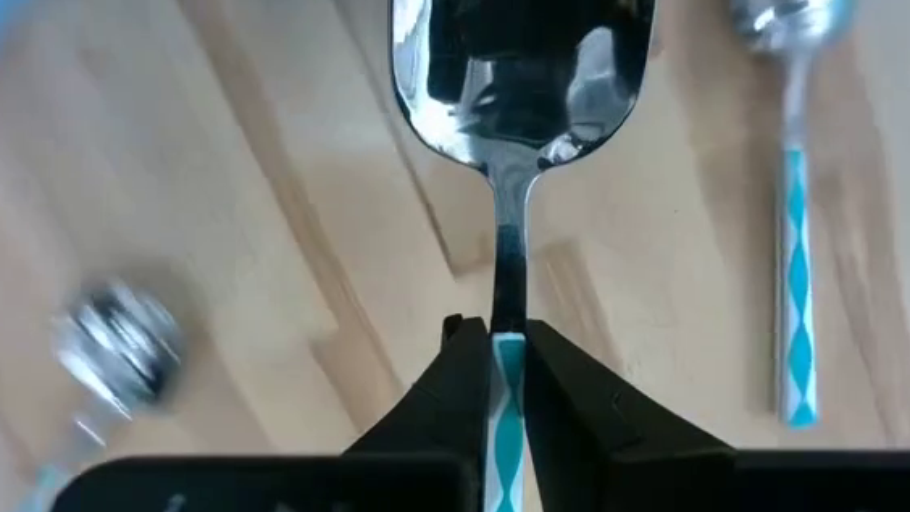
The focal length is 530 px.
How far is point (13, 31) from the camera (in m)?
0.160
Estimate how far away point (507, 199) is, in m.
0.093
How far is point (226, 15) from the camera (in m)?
0.161
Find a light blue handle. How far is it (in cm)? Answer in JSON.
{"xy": [796, 333], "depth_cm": 18.1}
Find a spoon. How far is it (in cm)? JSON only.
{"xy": [520, 49], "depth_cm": 8.3}
